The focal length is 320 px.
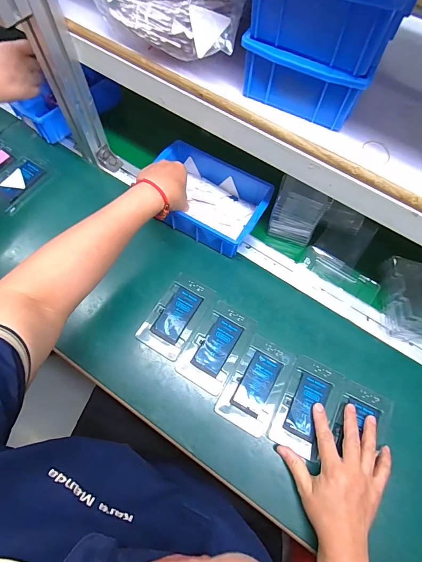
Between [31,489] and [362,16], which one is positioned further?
[362,16]

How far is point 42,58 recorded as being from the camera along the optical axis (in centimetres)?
43.9

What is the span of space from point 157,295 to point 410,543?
491mm

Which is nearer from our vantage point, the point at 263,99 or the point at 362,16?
the point at 362,16

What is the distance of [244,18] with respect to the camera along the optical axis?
319mm

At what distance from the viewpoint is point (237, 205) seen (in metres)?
0.566

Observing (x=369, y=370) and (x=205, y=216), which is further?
(x=205, y=216)

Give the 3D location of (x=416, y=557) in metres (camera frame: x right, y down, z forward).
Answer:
(0.268, 0.361, 0.412)

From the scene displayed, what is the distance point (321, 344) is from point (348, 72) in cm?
35.4

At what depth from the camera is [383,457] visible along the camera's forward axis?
42.0cm

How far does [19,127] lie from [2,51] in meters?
0.187

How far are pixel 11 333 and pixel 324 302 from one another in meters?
0.441

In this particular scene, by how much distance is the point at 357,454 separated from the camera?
1.322 feet

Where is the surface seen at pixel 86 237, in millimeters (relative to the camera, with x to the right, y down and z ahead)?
(-150, -52, 381)

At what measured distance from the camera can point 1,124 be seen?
0.655 metres

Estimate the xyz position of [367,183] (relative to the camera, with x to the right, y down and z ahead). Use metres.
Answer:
(0.170, -0.105, 0.342)

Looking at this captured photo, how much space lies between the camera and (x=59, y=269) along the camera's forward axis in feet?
1.186

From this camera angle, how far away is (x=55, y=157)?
0.623 metres

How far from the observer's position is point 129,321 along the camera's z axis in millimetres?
505

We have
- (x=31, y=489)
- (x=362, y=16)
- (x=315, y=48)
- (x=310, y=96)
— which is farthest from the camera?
(x=310, y=96)

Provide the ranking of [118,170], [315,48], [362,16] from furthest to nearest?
1. [118,170]
2. [315,48]
3. [362,16]

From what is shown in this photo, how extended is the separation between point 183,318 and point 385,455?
33.5cm

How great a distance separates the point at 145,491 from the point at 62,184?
1.822 feet
